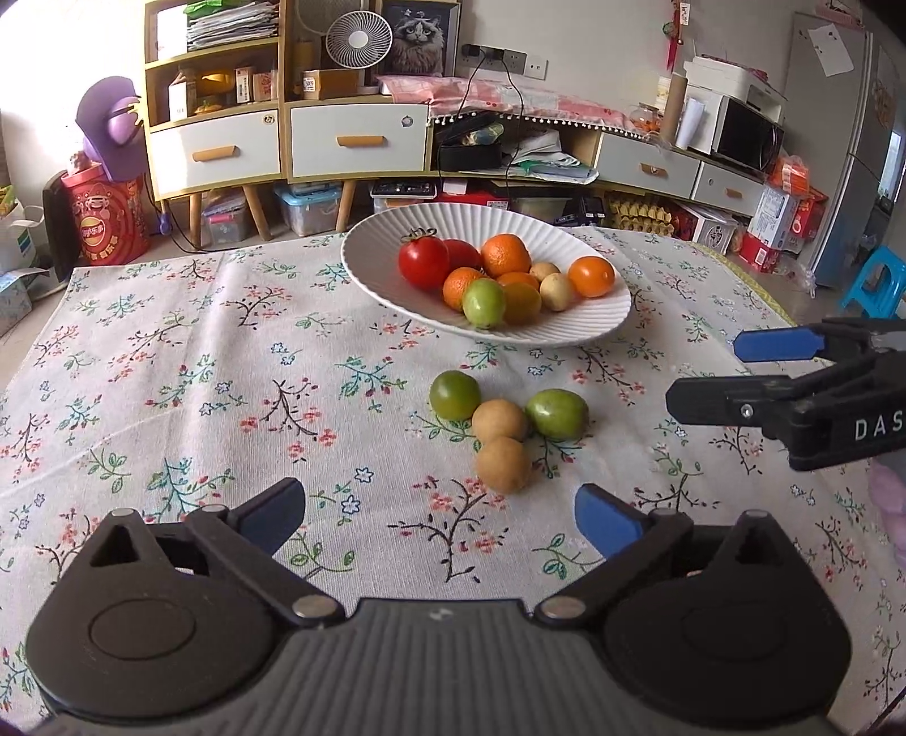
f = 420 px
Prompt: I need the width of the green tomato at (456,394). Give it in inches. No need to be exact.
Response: 1 inch

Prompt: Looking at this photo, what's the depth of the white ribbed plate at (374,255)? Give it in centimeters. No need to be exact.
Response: 29 centimeters

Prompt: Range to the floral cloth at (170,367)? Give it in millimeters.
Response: 236 millimeters

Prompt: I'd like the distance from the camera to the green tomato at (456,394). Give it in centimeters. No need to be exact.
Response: 22 centimeters

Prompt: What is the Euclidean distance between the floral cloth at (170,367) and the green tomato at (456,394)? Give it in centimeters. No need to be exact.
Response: 19 centimeters

